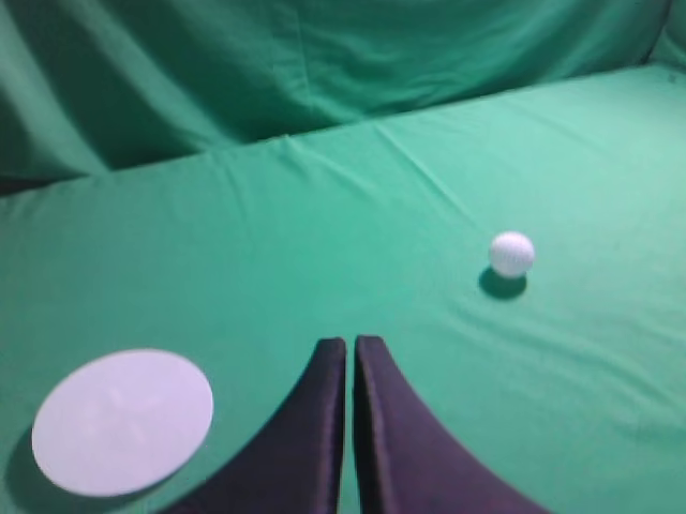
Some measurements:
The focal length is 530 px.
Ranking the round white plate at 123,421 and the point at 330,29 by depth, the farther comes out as the point at 330,29.
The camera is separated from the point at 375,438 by 3 inches.
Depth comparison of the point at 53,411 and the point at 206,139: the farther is the point at 206,139.
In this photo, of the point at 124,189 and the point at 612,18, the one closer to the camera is the point at 124,189.
